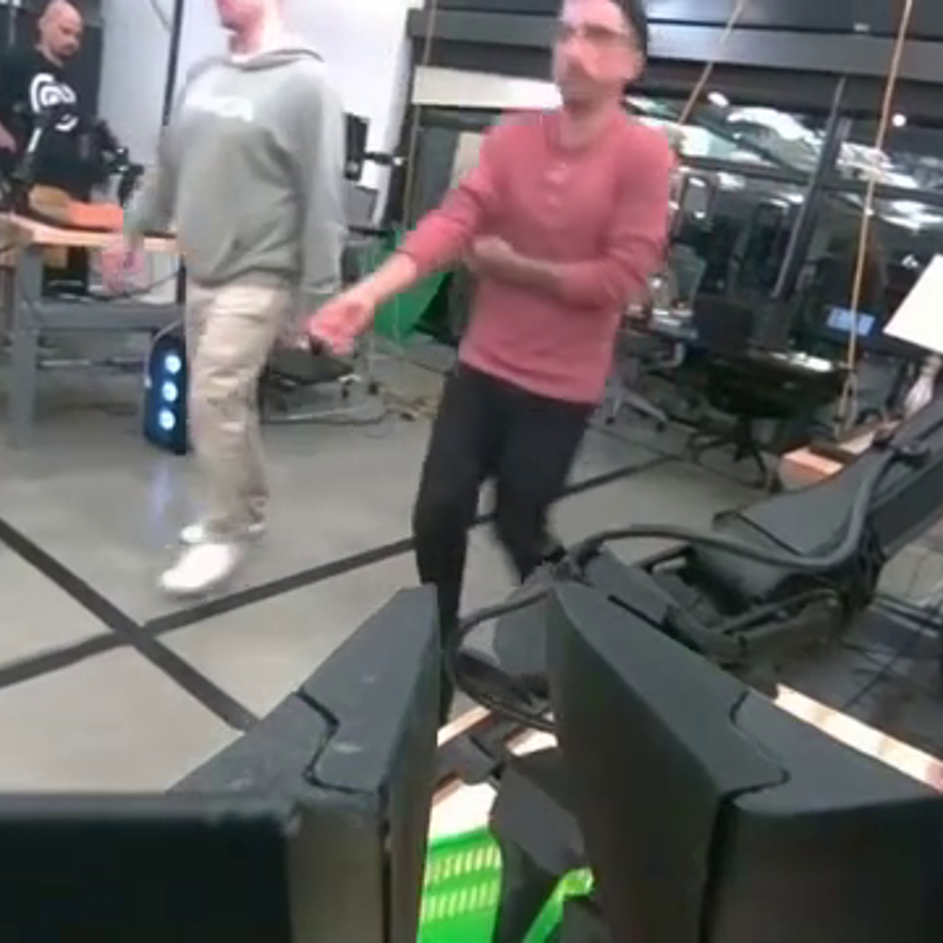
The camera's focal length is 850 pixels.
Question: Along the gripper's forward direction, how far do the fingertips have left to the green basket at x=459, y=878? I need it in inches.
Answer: 11.5

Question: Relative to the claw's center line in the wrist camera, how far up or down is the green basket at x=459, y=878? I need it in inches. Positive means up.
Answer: -13.3

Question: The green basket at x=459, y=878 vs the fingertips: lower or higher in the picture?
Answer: lower

